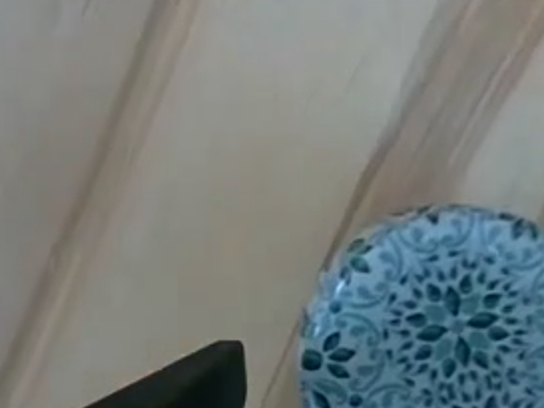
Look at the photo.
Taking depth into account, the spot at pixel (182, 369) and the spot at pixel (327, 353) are 46 millimeters apart.
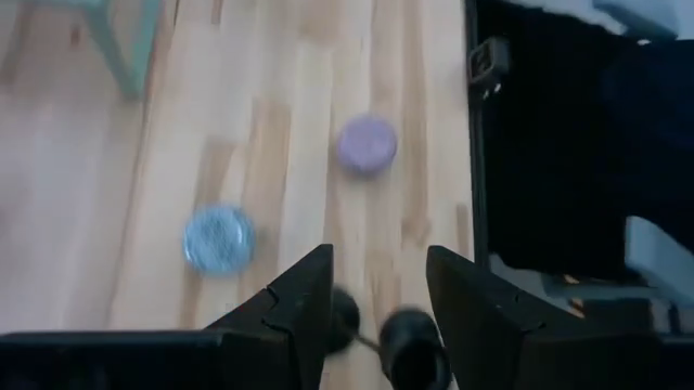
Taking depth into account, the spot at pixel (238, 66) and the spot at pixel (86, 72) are 150 millimeters apart.
